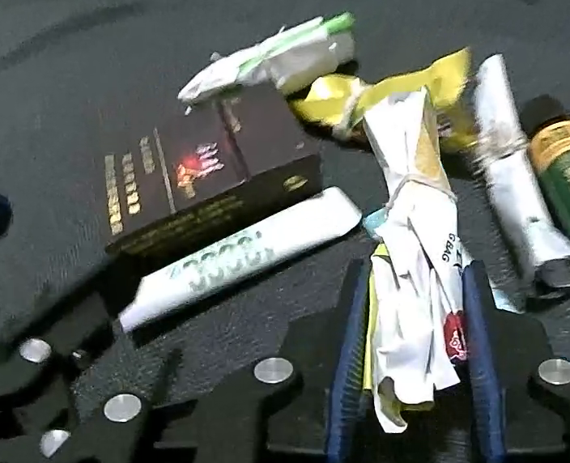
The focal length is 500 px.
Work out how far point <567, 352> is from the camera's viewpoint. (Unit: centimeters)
12.8
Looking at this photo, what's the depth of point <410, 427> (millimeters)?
131
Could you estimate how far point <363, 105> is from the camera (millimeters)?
193
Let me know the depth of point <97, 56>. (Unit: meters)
0.309
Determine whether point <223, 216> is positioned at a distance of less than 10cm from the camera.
no
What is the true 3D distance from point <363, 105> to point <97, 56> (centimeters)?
21.0
